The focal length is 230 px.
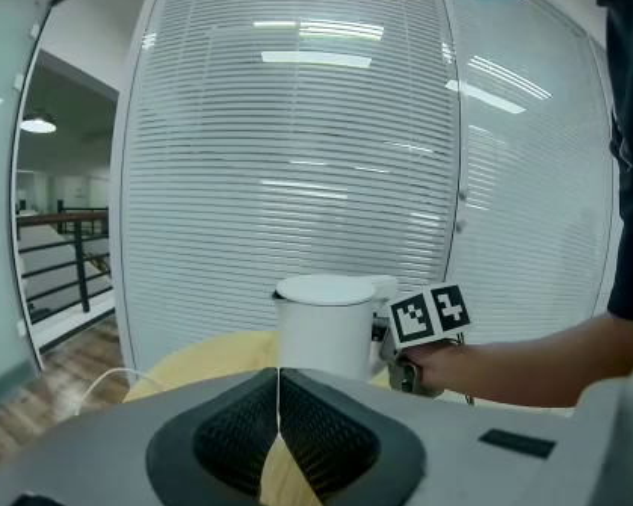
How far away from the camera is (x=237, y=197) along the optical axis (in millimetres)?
653

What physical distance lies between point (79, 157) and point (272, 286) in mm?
4574

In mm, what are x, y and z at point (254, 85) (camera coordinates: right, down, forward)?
(-175, -527, 599)

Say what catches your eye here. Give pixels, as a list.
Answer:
- kettle [324,322]

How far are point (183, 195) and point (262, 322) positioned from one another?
49.2 cm

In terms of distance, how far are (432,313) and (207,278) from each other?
0.65m

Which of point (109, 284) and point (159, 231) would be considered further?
point (109, 284)

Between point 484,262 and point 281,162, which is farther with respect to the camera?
point 484,262

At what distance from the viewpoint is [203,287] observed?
27.10 inches

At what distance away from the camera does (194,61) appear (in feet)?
1.83

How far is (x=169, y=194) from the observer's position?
0.63 meters

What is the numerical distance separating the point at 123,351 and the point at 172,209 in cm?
66.1

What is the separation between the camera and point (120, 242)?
623 mm

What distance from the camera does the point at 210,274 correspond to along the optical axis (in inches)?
26.89

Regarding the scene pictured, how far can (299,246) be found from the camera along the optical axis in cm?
69.2

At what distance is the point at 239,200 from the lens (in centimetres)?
65.5

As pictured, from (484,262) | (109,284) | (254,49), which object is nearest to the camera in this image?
(254,49)

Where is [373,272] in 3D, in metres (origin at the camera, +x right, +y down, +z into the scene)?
(0.181, 0.061, 0.717)
